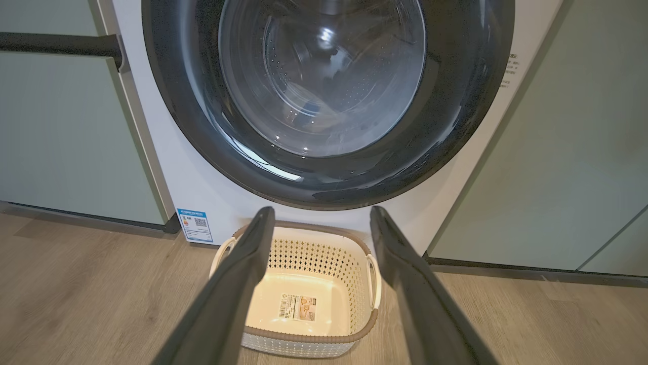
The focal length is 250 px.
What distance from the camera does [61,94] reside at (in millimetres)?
395

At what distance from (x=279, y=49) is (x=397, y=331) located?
58.4cm

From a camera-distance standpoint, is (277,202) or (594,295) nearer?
(277,202)

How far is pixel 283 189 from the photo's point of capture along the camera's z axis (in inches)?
17.61

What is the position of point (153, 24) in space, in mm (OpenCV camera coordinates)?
(-207, -187, 292)

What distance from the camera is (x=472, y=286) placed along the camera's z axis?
2.049 ft

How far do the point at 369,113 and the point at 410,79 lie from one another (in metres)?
0.08

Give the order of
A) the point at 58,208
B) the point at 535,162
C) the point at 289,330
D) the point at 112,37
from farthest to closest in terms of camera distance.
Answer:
the point at 58,208, the point at 289,330, the point at 535,162, the point at 112,37

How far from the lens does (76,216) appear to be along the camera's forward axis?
0.68 m

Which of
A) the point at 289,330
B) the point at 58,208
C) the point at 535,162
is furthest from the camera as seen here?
the point at 58,208

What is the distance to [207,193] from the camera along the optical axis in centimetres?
51.0

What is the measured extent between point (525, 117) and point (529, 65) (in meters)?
0.08

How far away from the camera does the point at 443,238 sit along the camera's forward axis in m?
0.54

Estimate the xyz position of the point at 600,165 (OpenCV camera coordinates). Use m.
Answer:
(0.487, -0.021, 0.409)

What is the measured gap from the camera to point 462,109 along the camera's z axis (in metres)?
0.33

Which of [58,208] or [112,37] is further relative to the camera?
[58,208]

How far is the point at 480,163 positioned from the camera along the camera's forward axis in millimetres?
419

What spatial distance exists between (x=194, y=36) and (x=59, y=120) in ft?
1.11

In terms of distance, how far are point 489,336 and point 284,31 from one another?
0.72 meters

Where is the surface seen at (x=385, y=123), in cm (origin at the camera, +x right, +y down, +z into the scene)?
(9.5, -8.2, 37.9)

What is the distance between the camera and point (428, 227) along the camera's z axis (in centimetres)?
52.2
